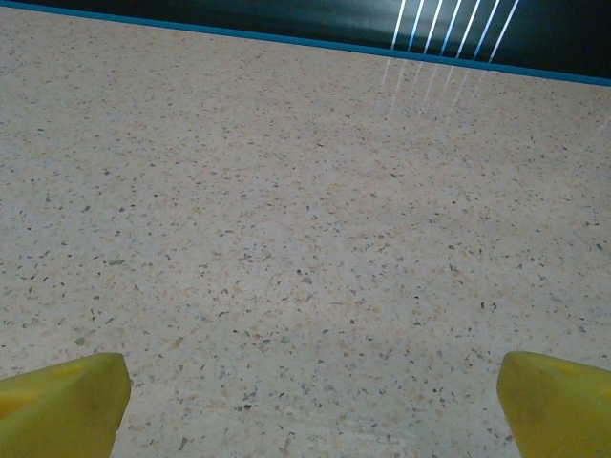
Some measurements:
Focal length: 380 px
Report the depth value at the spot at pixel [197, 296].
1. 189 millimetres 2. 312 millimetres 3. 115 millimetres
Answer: 1.
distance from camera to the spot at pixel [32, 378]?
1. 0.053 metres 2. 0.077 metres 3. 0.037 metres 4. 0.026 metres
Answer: 2.
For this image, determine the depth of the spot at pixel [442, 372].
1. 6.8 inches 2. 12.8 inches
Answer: 1.
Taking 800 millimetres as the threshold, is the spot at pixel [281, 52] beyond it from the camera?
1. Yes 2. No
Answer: 2.
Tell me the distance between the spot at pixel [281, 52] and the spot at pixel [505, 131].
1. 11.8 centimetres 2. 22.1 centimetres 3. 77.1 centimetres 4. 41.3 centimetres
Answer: 2.
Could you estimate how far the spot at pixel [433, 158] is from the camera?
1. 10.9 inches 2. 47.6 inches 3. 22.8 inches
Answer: 1.
